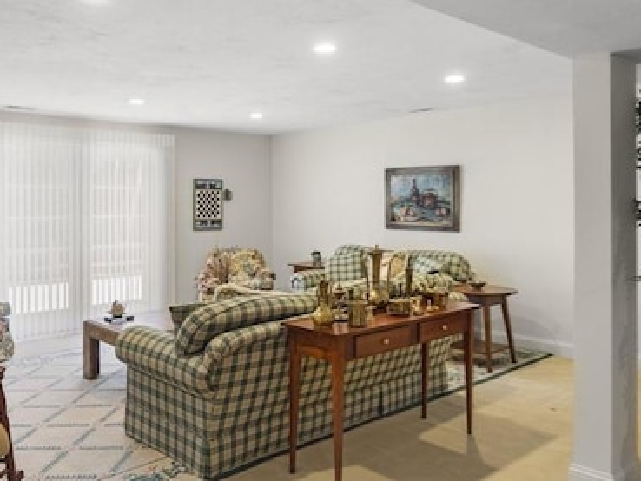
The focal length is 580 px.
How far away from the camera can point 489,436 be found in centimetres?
380

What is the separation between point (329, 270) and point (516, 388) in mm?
2821

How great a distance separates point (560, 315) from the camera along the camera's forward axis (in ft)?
19.1

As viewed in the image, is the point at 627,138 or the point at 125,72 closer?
the point at 627,138

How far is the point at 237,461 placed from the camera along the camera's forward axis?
10.6 ft

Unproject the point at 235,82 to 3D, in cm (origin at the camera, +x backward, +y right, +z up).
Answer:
(-479, -73, 134)

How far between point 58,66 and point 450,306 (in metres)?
3.27

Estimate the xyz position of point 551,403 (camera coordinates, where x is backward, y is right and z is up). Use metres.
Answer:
(-4.44, 1.67, -1.19)

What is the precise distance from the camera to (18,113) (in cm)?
611

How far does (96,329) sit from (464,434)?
9.71 feet

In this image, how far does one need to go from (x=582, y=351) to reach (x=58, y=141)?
18.9 ft

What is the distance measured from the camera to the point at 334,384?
2.92 metres

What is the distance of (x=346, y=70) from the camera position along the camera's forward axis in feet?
14.7

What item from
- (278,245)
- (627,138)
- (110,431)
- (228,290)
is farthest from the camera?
(278,245)

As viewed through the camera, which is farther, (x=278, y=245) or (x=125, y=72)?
(x=278, y=245)

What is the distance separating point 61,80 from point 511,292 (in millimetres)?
4304

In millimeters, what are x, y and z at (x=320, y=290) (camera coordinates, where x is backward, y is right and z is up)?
(-3156, -9, -269)

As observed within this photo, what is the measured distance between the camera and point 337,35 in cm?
355

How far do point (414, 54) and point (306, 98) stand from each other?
1.72 metres

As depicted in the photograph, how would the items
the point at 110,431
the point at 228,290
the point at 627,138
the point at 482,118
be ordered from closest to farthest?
the point at 627,138, the point at 110,431, the point at 228,290, the point at 482,118

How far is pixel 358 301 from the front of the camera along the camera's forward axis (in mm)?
3155

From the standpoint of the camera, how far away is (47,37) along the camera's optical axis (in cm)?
338

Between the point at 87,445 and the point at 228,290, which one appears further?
the point at 228,290
